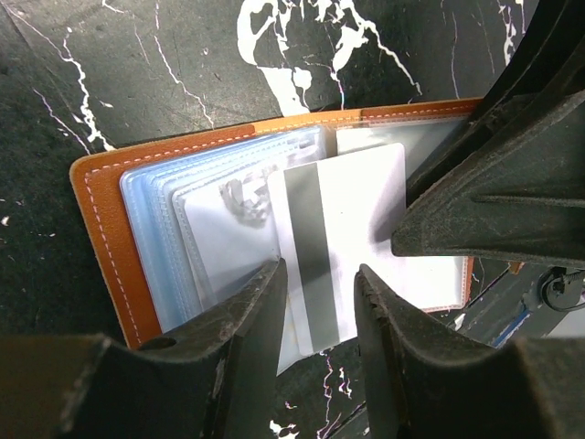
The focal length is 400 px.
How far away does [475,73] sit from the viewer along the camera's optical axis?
19.2 cm

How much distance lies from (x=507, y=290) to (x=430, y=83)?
7.63 inches

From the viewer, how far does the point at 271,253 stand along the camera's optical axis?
14.8 cm

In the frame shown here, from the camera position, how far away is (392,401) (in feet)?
0.222

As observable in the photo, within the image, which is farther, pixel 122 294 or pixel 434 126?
pixel 434 126

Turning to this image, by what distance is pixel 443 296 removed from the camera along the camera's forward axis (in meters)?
0.183

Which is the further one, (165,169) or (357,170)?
(357,170)

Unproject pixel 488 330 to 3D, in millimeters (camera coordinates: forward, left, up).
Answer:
(297, -154, -87)

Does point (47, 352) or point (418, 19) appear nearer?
point (47, 352)

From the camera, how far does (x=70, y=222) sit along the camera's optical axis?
12.0 cm

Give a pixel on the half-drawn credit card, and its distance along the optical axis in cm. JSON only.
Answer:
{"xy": [353, 210], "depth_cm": 15.3}

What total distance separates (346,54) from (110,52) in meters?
0.082

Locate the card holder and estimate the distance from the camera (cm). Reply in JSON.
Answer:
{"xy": [97, 239], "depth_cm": 11.8}

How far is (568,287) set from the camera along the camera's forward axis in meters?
0.339

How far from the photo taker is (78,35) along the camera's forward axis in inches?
4.20

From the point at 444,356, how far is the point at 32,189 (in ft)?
0.368

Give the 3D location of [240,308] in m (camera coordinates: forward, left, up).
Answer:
(0.098, 0.012, -0.022)

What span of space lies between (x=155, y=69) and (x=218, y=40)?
2.2 centimetres

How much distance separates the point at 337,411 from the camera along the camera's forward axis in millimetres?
222
